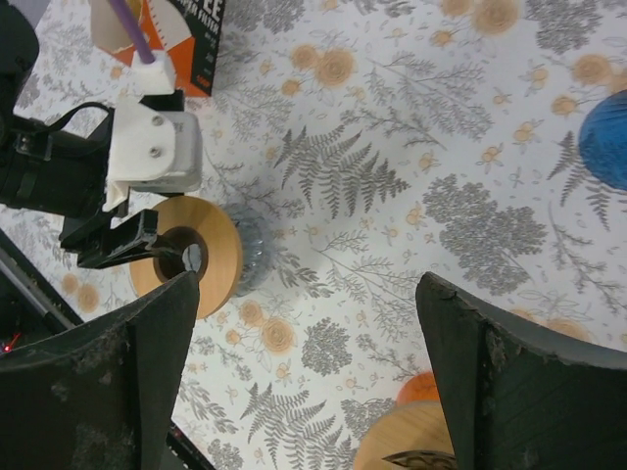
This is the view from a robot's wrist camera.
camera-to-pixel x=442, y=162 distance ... 0.395 m.
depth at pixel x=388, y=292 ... 0.406 m.
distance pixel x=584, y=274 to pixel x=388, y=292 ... 0.181 m.
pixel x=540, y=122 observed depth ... 0.368 m.
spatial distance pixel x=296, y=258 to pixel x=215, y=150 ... 0.175 m.
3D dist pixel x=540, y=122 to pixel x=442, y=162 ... 0.096 m.
